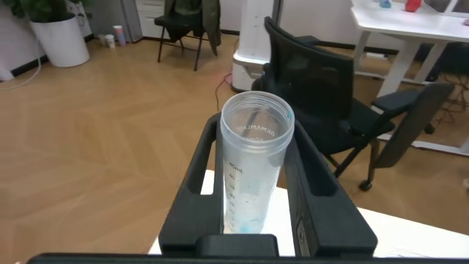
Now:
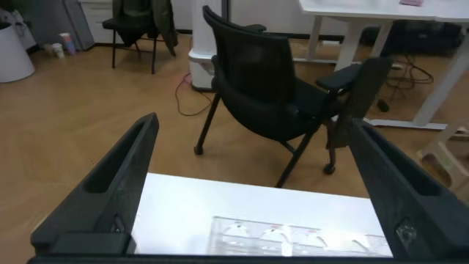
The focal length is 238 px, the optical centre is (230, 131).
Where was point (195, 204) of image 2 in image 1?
[273, 209]
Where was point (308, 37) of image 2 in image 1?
[352, 47]
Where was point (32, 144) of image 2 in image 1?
[86, 127]
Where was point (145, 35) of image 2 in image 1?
[191, 33]
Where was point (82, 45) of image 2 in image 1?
[132, 38]
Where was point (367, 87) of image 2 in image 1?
[424, 112]
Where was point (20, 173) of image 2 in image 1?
[76, 152]
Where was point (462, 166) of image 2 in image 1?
out of view
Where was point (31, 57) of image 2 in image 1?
[87, 45]
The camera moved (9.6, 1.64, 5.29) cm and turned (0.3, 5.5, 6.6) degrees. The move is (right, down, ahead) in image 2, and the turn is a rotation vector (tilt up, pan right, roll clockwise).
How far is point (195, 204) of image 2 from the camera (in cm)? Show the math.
Match in image 1: (273, 209)
Lens distortion: small
With the camera's turn undone = (273, 209) rotated by (-0.3, -5.5, -6.6) degrees = (258, 205)
Parallax in x = 258 - 195 = 63 px
Pixels from centre = 258 - 230 = 28 px
Depth = (focal length · move right - pixels from centre · move ahead) / parallax = (238 · 9.6 - 28 · 5.29) / 63 = (2284.8 - 148.12) / 63 = 2136.68 / 63 = 33.9 cm
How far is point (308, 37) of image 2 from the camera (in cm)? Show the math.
Match in image 1: (352, 47)
Lens distortion: small
With the camera's turn undone = (352, 47) rotated by (-0.3, -5.5, -6.6) degrees = (315, 40)
Parallax in x = 315 - 308 = 7 px, too small to triangulate
Depth ≈ 286.4 cm
